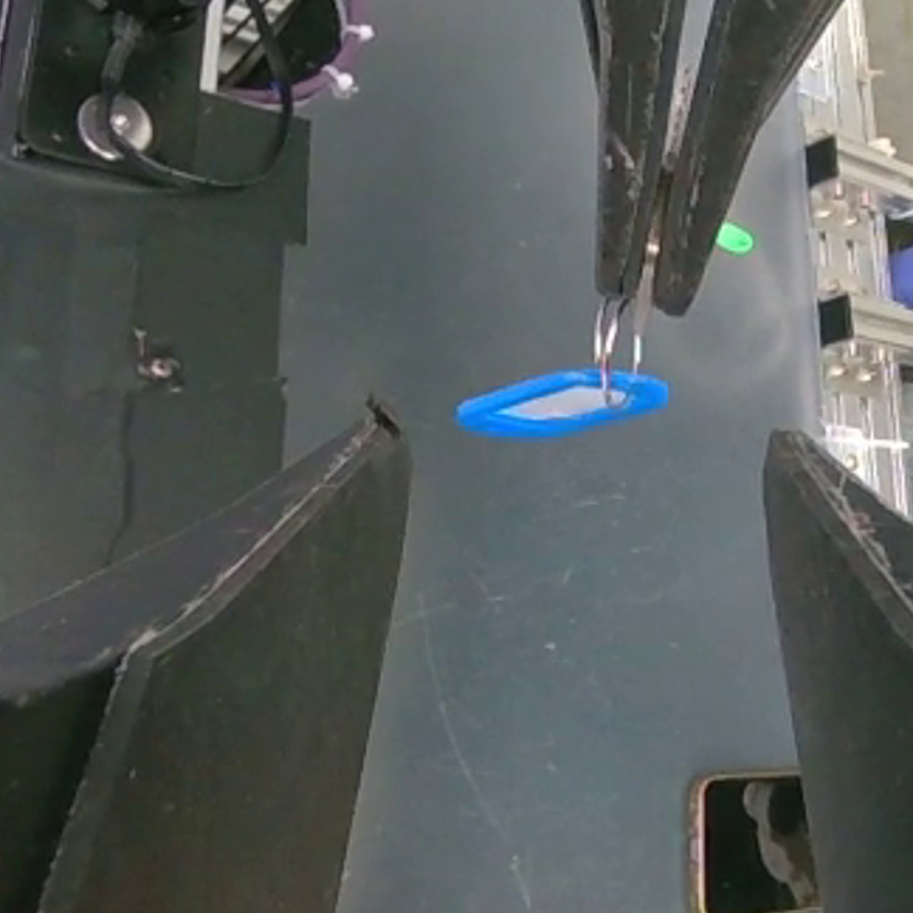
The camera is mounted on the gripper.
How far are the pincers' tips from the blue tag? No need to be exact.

About 3 centimeters straight-line.

